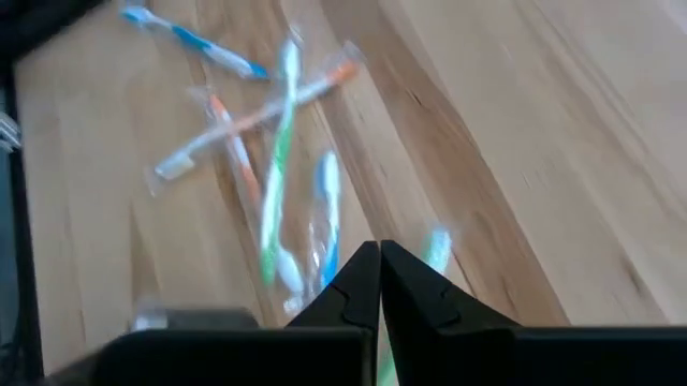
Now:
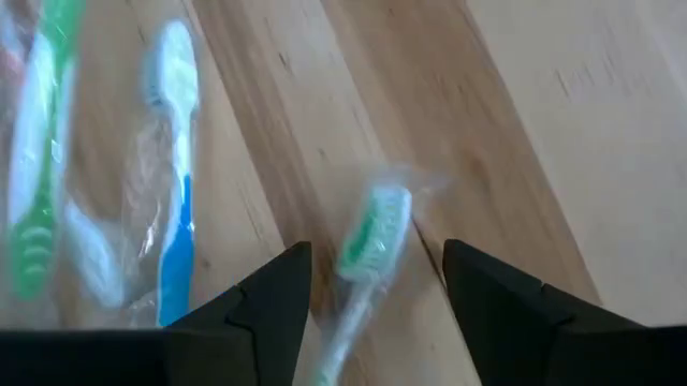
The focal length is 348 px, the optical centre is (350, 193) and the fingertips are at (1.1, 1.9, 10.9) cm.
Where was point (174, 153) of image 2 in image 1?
[331, 217]
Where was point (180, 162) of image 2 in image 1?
[335, 221]
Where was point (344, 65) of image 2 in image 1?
[414, 171]
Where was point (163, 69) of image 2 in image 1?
[326, 175]
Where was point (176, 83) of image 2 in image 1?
[331, 181]
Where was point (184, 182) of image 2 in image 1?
[337, 231]
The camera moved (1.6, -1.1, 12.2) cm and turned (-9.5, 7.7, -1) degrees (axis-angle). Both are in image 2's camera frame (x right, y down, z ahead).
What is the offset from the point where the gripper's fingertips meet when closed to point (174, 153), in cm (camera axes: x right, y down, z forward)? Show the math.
In image 1: (331, 217)
Lens distortion: small
With the camera's turn undone = (331, 217) rotated by (9.5, -7.7, 1) degrees = (283, 158)
Disparity in x = 283 - 174 = 109 px
Pixels from centre = 283 - 350 = -67 px
Depth = (focal length · move right - pixels from centre · move ahead) / disparity = (348 · 1.6 - (-67) · 12.2) / 109 = (556.8 - (-817.4)) / 109 = 1374.2 / 109 = 12.6 cm
Right of the camera = (x - centre x) · depth / focal length = (174 - 350) · 12.6 / 348 = -6.4 cm
Down from the camera = (y - centre y) · depth / focal length = (153 - 193) · 12.6 / 348 = -1.4 cm
Offset = (right, down, depth) - fingertips = (-6.4, -1.4, 12.6) - (1.1, 1.9, 10.9) = (-7.5, -3.3, 1.7) cm
If I closed now, would that point be between the fingertips? no
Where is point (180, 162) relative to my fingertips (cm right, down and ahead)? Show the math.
In image 1: (335, 221)
Lens distortion: small
With the camera's turn undone = (335, 221) rotated by (9.5, -7.7, 1) degrees = (287, 162)
Disparity in x = 287 - 180 = 107 px
Pixels from centre = 287 - 350 = -63 px
Depth = (focal length · move right - pixels from centre · move ahead) / disparity = (348 · 1.6 - (-63) · 12.2) / 107 = (556.8 - (-768.6)) / 107 = 1325.4 / 107 = 12.4 cm
Right of the camera = (x - centre x) · depth / focal length = (180 - 350) · 12.4 / 348 = -6.1 cm
Down from the camera = (y - centre y) · depth / focal length = (162 - 193) · 12.4 / 348 = -1.1 cm
Offset = (right, down, depth) - fingertips = (-6.1, -1.1, 12.4) - (1.1, 1.9, 10.9) = (-7.2, -3.0, 1.5) cm
If I closed now, would that point be between the fingertips? no
